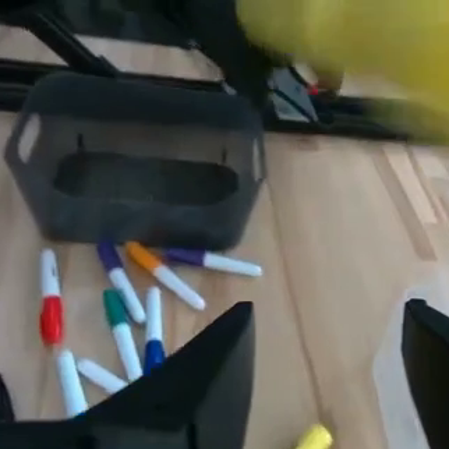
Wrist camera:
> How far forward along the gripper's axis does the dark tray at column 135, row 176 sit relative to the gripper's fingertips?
about 0.351 m
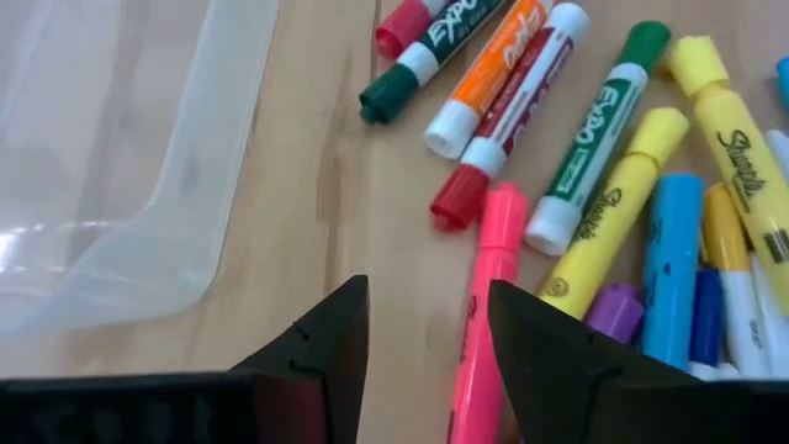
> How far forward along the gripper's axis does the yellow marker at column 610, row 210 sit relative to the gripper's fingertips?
about 0.054 m
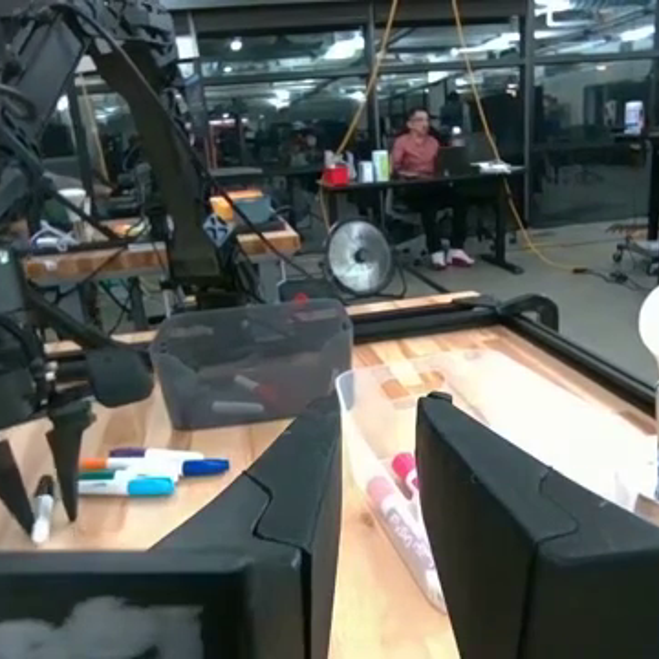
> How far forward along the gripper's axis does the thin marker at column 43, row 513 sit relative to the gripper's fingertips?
about 0.266 m
